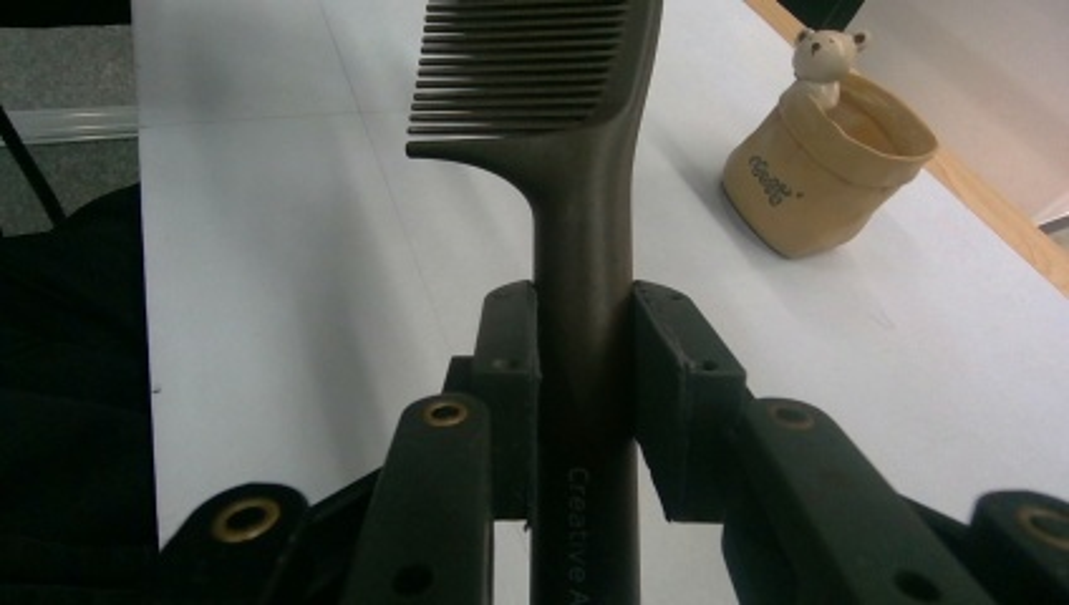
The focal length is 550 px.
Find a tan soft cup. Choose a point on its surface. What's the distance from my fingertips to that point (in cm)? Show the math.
Where the fingertips would meet: at (576, 344), depth ≈ 11.2 cm
Tan soft cup: at (818, 167), depth ≈ 27.4 cm
Forward = object depth − fingertip depth = 27.4 − 11.2 = 16.2 cm
Right of the fingertips ≈ 13.5 cm
Down from the fingertips ≈ -7.7 cm
Straight-line distance = √(forward² + right² + down²) = √(16.2² + 13.5² + (-7.7)²) = 22.4 cm
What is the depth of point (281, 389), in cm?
20.8
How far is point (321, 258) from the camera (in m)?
0.247
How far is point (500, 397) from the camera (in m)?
0.074
